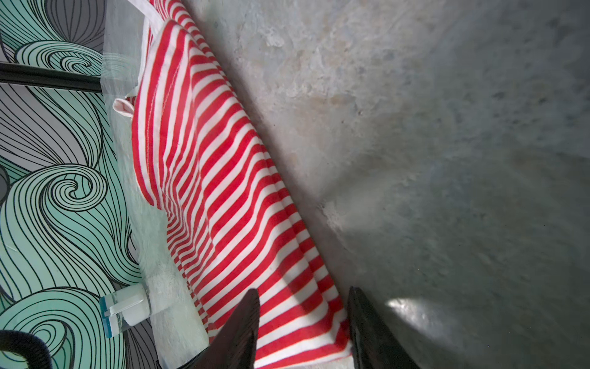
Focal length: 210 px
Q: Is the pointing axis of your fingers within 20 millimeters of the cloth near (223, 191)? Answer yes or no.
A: no
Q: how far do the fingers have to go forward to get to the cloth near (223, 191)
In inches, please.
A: 2.0
